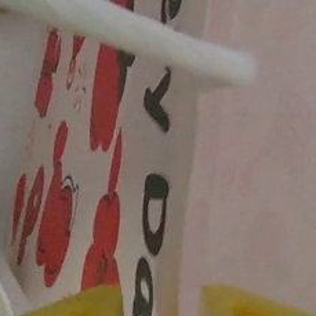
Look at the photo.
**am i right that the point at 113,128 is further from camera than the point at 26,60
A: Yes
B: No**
B

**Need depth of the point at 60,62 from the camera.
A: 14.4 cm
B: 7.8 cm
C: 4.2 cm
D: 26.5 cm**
D

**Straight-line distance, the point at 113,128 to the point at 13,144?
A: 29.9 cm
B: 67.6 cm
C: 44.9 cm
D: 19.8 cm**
D

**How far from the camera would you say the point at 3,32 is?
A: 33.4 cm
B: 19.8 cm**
A

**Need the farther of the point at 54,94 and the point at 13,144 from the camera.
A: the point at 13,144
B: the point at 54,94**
A

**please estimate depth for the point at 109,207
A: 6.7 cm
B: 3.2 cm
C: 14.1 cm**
C

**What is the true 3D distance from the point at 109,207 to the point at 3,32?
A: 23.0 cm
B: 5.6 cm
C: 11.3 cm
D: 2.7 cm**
A

